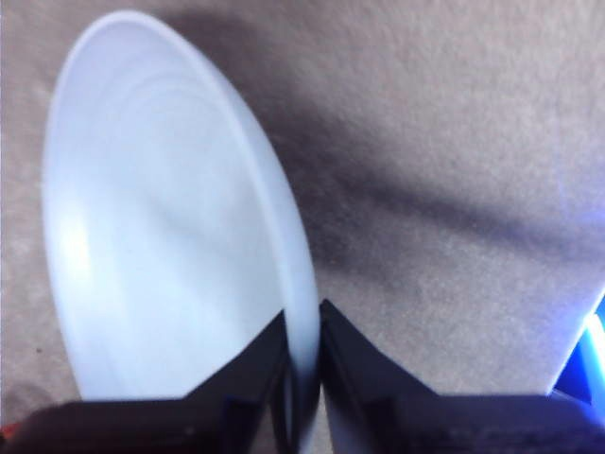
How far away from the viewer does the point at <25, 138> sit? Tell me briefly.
Depth: 251 millimeters.
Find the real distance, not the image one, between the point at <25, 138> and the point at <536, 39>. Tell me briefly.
roughly 265 millimeters
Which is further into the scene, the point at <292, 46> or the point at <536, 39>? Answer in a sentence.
The point at <292, 46> is more distant.
